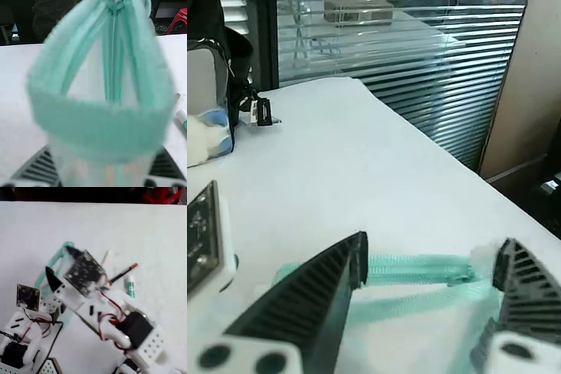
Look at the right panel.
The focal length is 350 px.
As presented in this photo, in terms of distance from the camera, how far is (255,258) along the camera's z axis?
398 mm

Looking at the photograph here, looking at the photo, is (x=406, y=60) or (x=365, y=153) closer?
(x=365, y=153)

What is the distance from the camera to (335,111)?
2.141 feet

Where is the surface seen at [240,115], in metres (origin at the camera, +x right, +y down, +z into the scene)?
(-0.211, -0.115, 0.571)

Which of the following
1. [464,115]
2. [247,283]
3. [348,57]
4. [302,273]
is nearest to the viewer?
[302,273]

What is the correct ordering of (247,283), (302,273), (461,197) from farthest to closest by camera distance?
(461,197)
(247,283)
(302,273)

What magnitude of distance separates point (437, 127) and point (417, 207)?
674 millimetres

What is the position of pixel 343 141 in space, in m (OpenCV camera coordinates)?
(-0.050, -0.076, 0.586)

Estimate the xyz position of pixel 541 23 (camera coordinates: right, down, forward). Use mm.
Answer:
(483, -470, 995)

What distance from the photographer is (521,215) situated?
0.505 meters

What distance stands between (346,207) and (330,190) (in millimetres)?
39

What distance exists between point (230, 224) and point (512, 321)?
1.317ft

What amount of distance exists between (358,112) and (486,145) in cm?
75.3

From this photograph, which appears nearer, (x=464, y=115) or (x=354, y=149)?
(x=354, y=149)

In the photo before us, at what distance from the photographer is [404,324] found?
36.2cm

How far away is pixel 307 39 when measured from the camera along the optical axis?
70.9cm

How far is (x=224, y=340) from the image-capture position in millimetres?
81

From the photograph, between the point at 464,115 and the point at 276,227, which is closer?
the point at 276,227

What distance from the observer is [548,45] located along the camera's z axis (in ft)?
3.488

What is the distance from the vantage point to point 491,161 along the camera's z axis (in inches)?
52.74

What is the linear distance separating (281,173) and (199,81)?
152 millimetres

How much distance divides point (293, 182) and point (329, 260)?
39.1cm

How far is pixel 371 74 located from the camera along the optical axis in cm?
85.4
